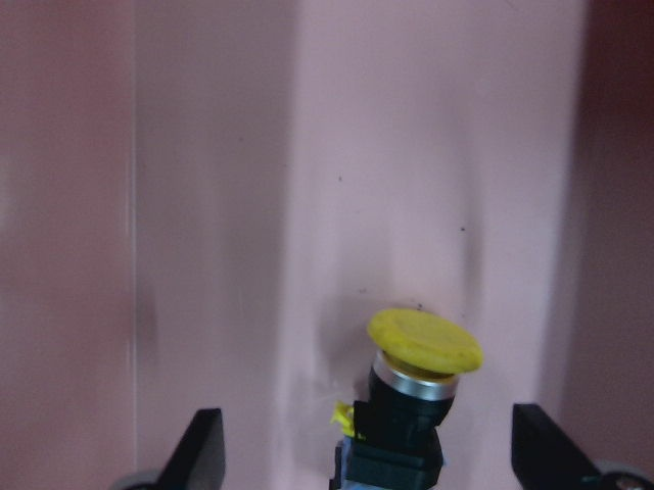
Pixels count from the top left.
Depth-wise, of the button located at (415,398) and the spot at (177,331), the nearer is the button located at (415,398).
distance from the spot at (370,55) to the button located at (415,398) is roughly 116 millimetres
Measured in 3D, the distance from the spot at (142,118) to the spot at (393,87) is 89 millimetres.
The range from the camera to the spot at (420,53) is 164 millimetres.
